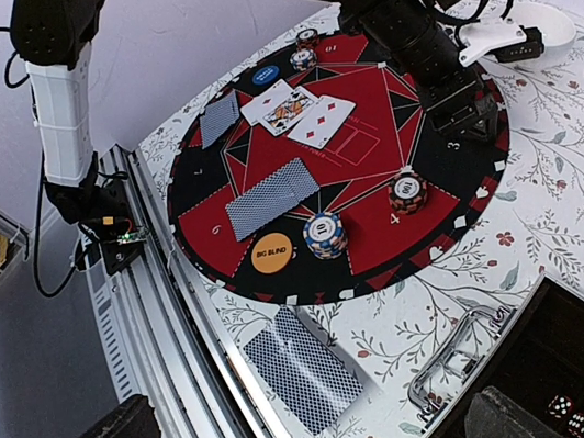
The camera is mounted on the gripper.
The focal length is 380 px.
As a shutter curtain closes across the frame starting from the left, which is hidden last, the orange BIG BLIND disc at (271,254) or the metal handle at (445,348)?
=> The metal handle
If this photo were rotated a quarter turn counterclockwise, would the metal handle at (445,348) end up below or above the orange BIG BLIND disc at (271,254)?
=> Above
